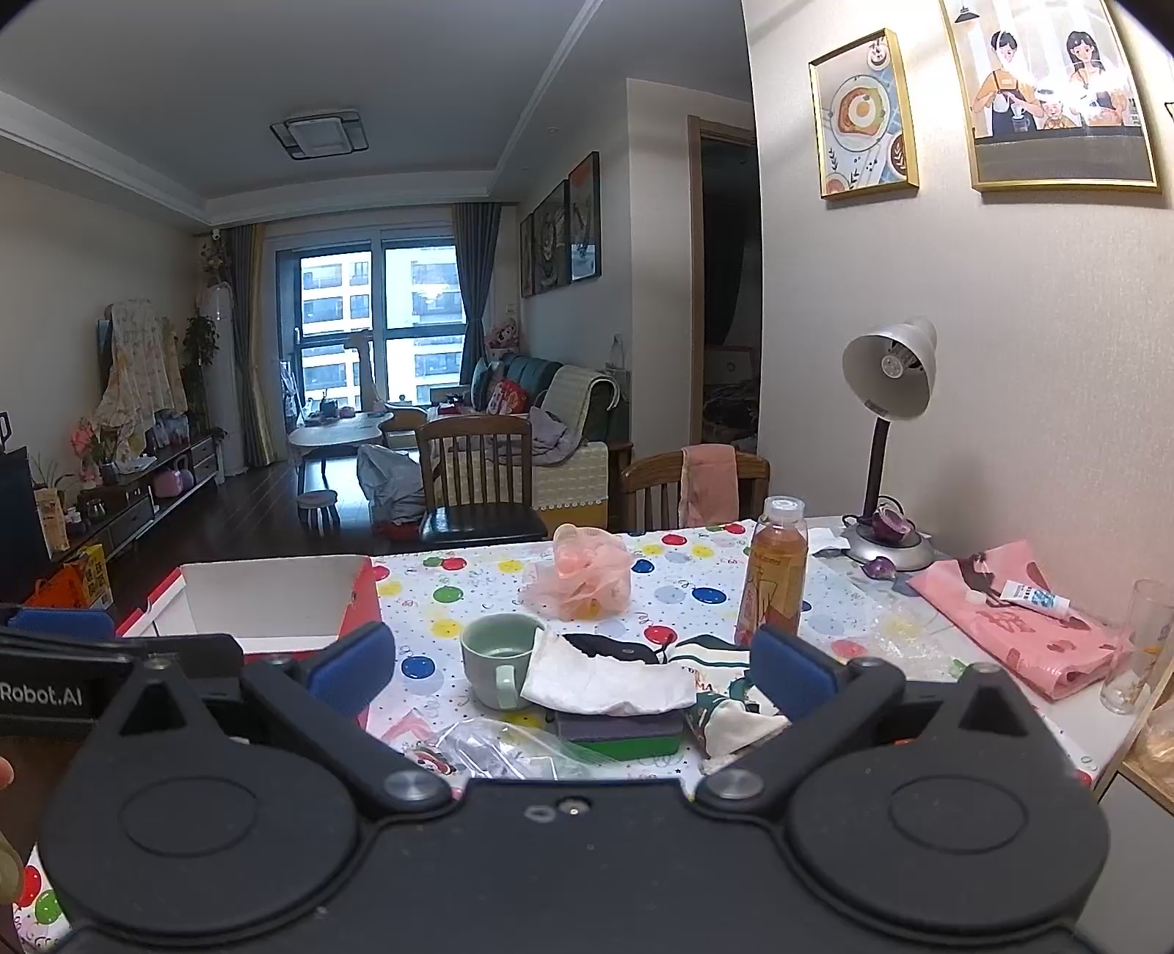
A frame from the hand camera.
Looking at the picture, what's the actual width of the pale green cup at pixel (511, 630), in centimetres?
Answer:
6.3 centimetres
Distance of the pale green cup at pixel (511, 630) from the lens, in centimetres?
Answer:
54.7 centimetres
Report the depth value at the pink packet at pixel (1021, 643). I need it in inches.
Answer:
19.1 inches
